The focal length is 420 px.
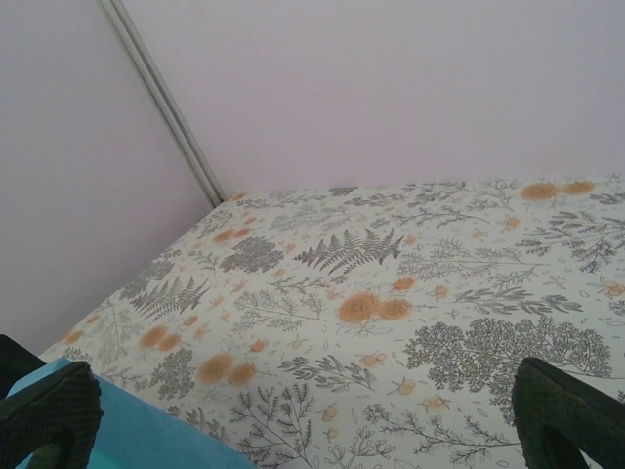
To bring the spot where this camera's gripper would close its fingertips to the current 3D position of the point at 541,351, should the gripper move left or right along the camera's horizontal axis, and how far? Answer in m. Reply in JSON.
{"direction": "right", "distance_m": 0.183}

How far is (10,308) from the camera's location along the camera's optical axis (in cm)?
64.7

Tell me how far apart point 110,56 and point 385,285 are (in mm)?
661

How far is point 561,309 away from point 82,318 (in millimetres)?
729

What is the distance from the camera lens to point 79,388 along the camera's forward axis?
0.087 metres

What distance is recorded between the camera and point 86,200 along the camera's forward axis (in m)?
0.734

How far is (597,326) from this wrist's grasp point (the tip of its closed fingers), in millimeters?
333

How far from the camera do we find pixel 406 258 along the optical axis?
0.500m

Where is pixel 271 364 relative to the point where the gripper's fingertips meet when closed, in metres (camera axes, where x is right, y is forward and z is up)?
(-0.042, 0.338, -0.101)

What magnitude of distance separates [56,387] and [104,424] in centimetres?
13.6

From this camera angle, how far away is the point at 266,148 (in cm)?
77.9

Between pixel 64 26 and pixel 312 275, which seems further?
pixel 64 26

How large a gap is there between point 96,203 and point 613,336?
2.506 ft

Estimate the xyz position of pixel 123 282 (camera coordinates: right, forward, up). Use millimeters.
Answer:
(-362, 789, -92)

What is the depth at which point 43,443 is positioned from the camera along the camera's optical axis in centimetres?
7.5

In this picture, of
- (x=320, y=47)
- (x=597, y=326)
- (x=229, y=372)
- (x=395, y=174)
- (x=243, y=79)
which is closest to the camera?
(x=597, y=326)

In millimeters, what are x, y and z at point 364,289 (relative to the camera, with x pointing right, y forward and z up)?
(59, 480, -63)

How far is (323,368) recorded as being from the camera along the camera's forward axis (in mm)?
402

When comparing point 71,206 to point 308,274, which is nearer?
point 308,274

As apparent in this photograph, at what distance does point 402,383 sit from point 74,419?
31.3 centimetres

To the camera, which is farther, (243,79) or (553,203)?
(243,79)

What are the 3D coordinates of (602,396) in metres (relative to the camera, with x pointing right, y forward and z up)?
(0.051, 0.074, -0.028)

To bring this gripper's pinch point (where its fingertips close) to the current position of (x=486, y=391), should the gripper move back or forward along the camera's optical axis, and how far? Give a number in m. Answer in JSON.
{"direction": "forward", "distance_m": 0.229}

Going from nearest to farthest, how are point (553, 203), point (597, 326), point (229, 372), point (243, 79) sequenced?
point (597, 326)
point (229, 372)
point (553, 203)
point (243, 79)

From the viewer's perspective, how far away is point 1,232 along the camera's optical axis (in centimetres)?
63.6

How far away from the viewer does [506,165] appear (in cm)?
55.0

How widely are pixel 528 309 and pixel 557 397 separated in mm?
330
